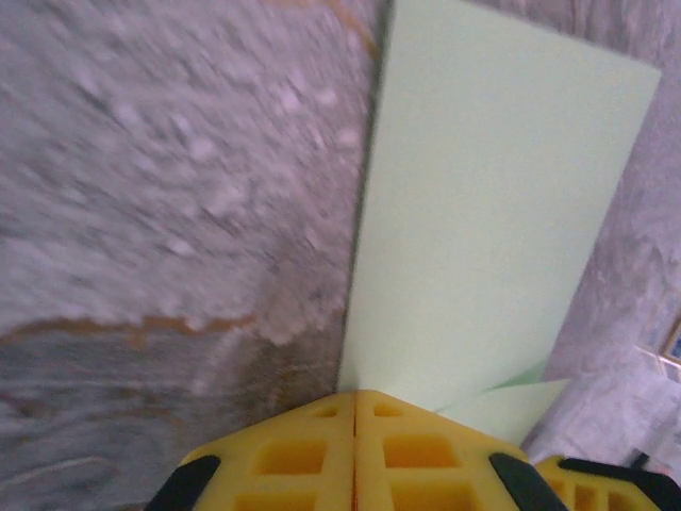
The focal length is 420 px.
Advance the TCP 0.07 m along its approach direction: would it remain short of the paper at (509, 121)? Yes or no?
No
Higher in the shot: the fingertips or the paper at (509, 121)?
The paper at (509, 121)
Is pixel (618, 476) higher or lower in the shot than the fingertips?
Lower
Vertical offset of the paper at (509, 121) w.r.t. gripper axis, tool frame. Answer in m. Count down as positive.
-0.059
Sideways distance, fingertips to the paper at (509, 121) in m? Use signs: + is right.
0.035
